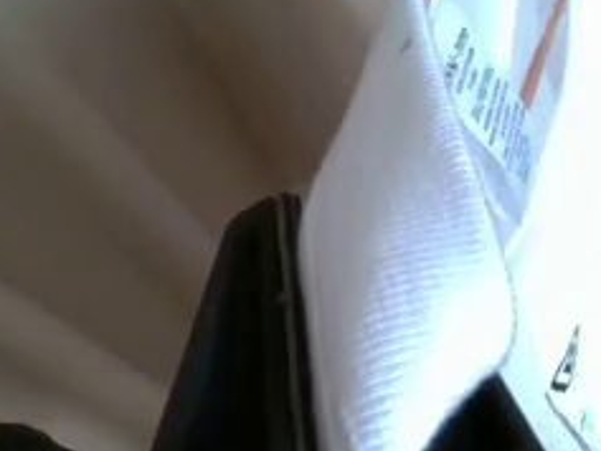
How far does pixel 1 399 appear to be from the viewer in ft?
3.160

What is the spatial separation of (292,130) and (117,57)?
0.236 metres

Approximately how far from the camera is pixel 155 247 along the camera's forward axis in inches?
34.06

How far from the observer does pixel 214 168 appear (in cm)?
79.6

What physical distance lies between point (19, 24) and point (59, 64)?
49 mm

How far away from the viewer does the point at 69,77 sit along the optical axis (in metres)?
0.629

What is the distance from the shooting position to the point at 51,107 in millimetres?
658

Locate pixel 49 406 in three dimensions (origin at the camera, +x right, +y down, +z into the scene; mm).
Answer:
(-316, 228, 1024)

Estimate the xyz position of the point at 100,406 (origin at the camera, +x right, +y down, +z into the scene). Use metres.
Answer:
(-0.265, 0.239, 1.081)

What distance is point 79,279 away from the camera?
2.838 feet

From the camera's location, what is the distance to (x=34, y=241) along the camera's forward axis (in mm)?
790

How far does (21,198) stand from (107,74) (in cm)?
16.6

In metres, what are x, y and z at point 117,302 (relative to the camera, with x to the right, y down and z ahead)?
(-0.206, 0.087, 0.929)

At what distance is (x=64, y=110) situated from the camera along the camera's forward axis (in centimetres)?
66.0

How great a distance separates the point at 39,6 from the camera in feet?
1.887
